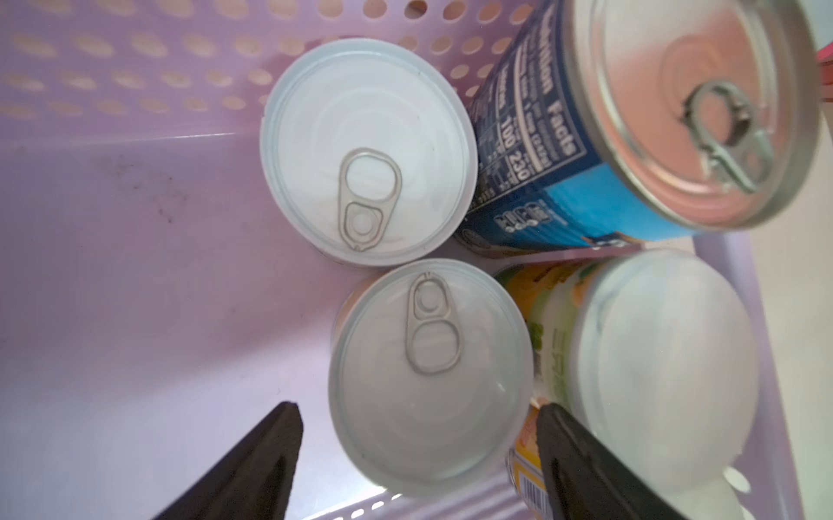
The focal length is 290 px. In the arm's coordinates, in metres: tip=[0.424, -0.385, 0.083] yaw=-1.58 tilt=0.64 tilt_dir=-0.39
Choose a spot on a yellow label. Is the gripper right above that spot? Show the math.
Yellow label: at (552, 325)
Going straight down, the gripper lands at: (414, 415)
Offset right in the picture ≈ 0.052 m
Offset up in the picture ≈ 0.027 m
Picture right, in the arm's axes = (cos(yaw), sin(yaw)) = (cos(-1.58), sin(-1.58)) = (-0.009, -1.000)
Picture up, in the arm's axes = (-sin(yaw), cos(yaw)) = (1.000, -0.009)
Move = offset right × picture right + offset up × picture up = 0.052 × (-0.009, -1.000) + 0.027 × (1.000, -0.009) = (0.027, -0.052) m
New position = tip + move = (0.424, -0.385) + (0.027, -0.052) = (0.451, -0.437) m
Length of the move = √(0.027² + (-0.052)²) = 0.059 m
Lined up (within 0.02 m)? 0.059 ≥ 0.02, so no
